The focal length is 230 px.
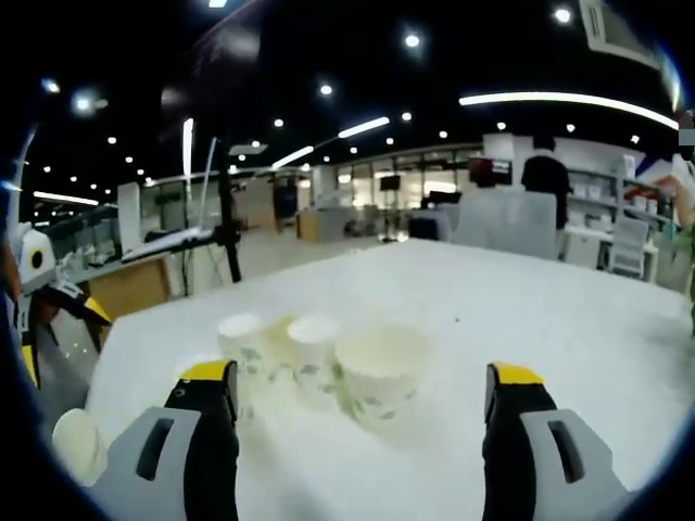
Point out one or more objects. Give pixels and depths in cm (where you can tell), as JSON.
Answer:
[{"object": "dark stand", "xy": [227, 212], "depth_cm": 62.6}, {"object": "lone cup", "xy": [78, 445]}]

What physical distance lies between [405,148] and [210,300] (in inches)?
226.54

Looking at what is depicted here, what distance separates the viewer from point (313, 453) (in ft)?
0.468

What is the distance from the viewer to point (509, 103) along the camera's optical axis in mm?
2642

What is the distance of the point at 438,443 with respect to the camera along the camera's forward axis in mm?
145

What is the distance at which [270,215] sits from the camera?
5.396m

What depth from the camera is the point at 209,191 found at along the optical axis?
467.1cm

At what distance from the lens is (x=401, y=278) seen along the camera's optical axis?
1.871 ft

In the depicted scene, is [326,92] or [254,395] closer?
[254,395]

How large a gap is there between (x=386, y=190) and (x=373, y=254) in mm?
4185

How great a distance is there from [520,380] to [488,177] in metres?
2.921

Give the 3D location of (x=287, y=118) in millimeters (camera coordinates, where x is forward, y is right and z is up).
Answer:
(3676, -1397, 2816)

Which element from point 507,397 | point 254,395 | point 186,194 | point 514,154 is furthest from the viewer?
point 186,194

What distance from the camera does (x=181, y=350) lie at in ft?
0.870

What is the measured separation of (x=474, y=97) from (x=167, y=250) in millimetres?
3767

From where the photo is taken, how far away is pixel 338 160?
5.226 m

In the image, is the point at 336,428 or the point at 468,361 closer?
the point at 336,428

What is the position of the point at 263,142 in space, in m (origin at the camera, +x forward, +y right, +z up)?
(4.568, -2.267, 2.862)
